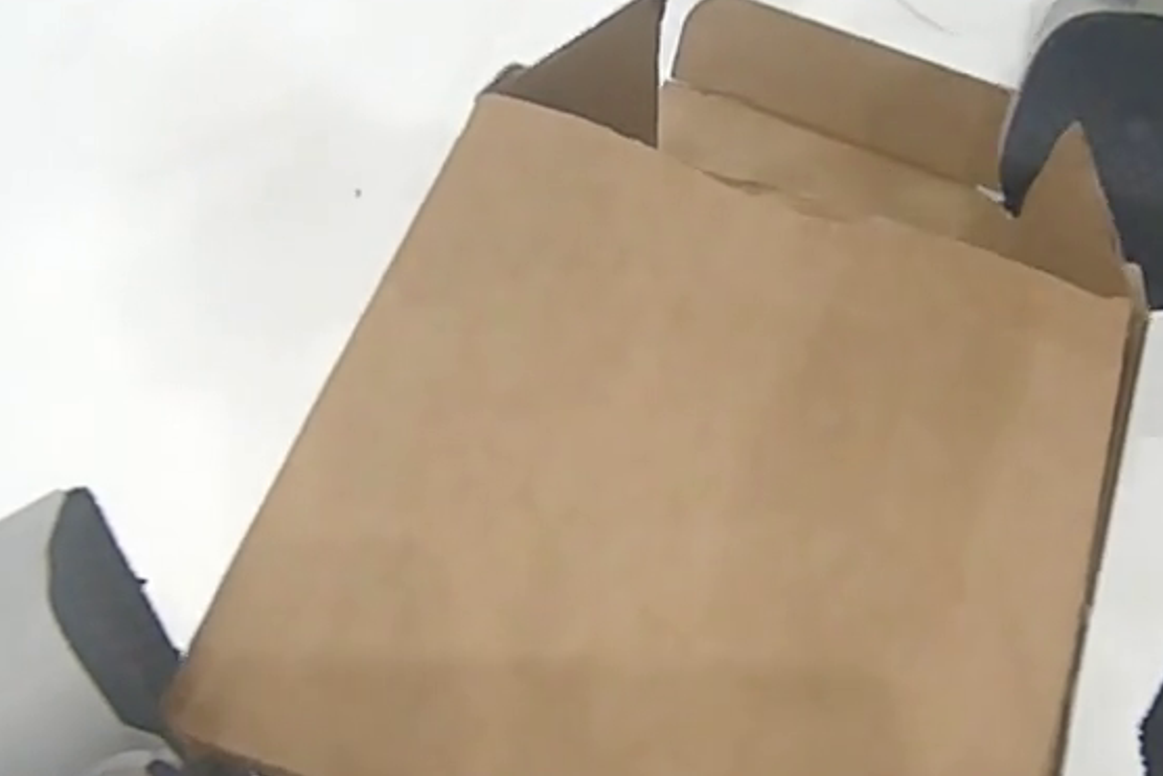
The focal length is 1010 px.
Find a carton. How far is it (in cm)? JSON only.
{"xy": [701, 532], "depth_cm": 9.5}
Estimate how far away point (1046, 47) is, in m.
0.144
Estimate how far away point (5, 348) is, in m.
0.190
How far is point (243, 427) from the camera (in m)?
0.188
